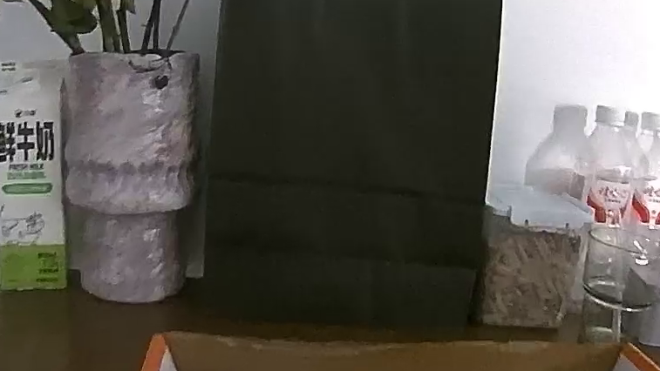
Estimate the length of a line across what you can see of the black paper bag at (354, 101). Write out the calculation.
True size: about 24.7 cm
Opposite edges: (214, 90), (492, 112)
Size in pixels = sqrt((492 - 214)^2 + (112 - 90)^2) = 279 px
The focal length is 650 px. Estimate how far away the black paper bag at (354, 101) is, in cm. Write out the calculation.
Depth = focal length * true size / size in pixels = 650 * 24.7 / 279 = 57.5 cm
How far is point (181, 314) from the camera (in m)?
0.619
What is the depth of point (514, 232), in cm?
57.9
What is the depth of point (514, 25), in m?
0.621
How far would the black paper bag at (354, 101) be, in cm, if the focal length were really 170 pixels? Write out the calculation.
Depth = focal length * true size / size in pixels = 170 * 24.7 / 279 = 15.1 cm
